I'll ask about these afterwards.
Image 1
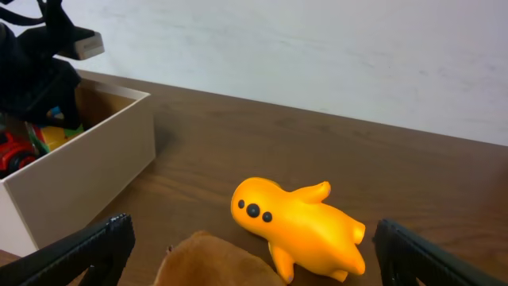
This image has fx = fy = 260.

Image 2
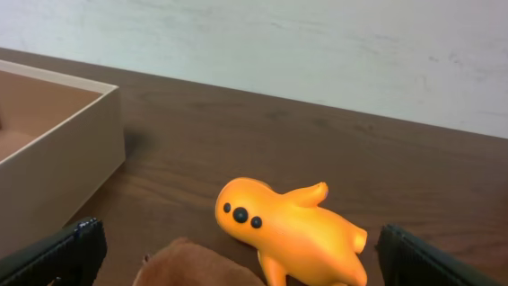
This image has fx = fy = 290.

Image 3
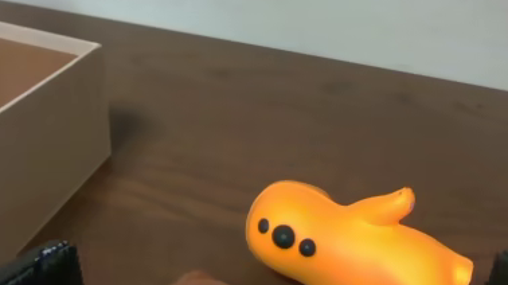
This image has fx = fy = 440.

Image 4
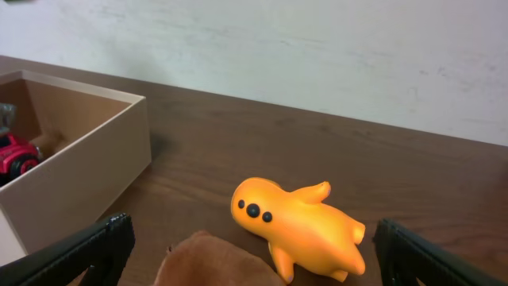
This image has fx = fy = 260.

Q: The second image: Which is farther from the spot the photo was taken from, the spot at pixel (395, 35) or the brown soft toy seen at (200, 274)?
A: spot at pixel (395, 35)
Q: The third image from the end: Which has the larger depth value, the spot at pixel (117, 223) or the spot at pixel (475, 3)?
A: spot at pixel (475, 3)
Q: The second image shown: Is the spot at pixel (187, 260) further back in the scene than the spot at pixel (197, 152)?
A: No
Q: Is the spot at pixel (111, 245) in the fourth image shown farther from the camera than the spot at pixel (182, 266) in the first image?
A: No
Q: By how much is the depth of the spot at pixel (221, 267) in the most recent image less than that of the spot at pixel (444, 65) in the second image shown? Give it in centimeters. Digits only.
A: 36.8
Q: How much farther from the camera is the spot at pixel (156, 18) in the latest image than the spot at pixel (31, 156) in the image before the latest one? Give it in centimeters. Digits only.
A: 26.6
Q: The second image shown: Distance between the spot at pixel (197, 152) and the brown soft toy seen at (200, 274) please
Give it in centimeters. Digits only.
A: 23.8
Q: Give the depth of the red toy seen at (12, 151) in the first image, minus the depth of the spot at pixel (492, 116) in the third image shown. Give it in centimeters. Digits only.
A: -21.8
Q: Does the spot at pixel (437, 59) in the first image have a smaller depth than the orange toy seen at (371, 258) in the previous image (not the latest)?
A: No
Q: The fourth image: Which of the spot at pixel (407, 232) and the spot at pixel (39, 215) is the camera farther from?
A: spot at pixel (39, 215)
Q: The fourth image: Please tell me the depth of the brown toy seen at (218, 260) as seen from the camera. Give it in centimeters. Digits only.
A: 19.2
